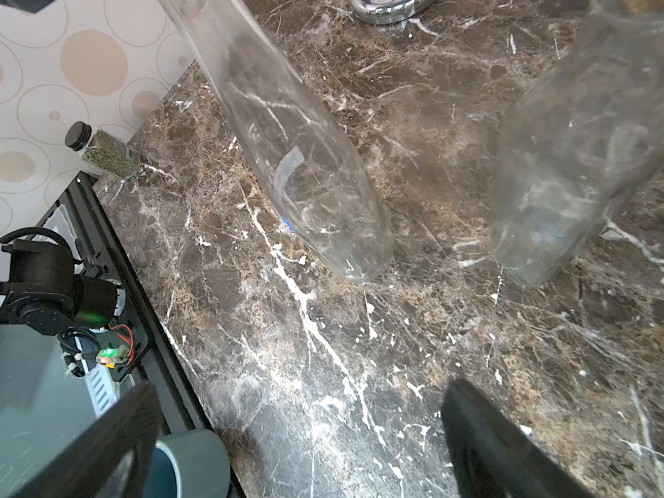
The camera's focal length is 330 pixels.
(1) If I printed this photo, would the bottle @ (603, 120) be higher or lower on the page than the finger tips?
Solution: The bottle @ (603, 120) is higher in the photo.
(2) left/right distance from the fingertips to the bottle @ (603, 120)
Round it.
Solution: It's 4 in right.
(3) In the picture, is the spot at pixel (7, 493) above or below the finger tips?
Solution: The spot at pixel (7, 493) appears below the finger tips in the picture.
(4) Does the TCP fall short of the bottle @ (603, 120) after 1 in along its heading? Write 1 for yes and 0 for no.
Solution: 1
